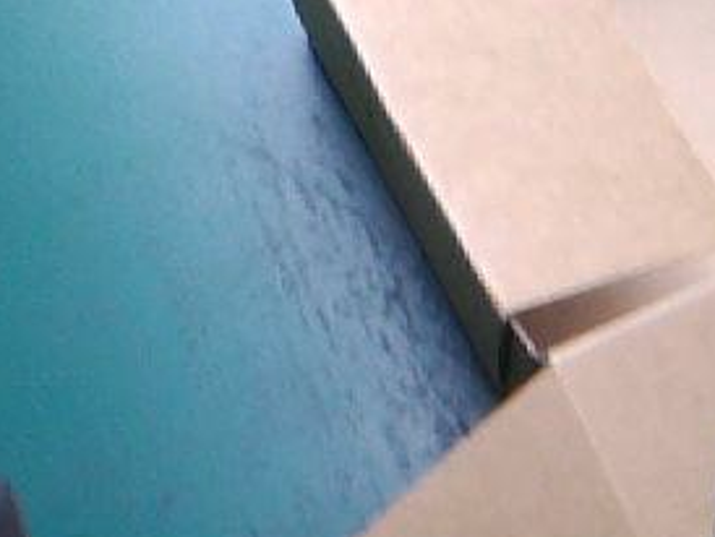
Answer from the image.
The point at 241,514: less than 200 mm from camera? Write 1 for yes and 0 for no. 0
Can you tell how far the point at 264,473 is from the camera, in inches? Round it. 18 in, roughly.
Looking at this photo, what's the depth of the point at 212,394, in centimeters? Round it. 47 cm from the camera.
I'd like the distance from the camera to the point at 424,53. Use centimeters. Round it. The camera is 41 cm from the point at 424,53.
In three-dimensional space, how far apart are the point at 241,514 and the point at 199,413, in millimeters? About 41 mm apart.
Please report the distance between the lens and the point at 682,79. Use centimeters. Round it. Maybe 50 cm.
